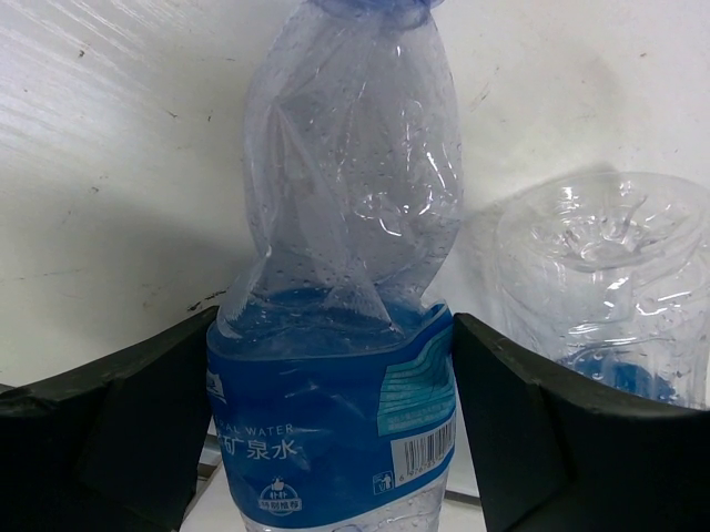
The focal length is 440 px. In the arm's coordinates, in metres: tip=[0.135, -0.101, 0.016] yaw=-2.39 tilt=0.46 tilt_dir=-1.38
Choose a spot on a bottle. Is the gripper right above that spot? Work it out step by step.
Bottle: at (331, 374)
Where the gripper would land: (337, 318)
Error right in the image ≈ -0.009 m
Error up in the image ≈ 0.007 m, ignoring height (the point only appears below the landing spot because of the viewpoint)
Image right, in the arm's axes = (cos(yaw), sin(yaw)) = (cos(-2.39), sin(-2.39)) = (-0.731, -0.683)
Image up, in the arm's axes = (-sin(yaw), cos(yaw)) = (0.683, -0.731)
Move = error right × image right + error up × image up = -0.009 × (-0.731, -0.683) + 0.007 × (0.683, -0.731) = (0.011, 0.001) m
Target = tip + move = (0.135, -0.101) + (0.011, 0.001) = (0.146, -0.100) m
Distance to move = √(0.011² + 0.001²) = 0.011 m
Lined up (within 0.02 m)? 0.011 < 0.02, so yes
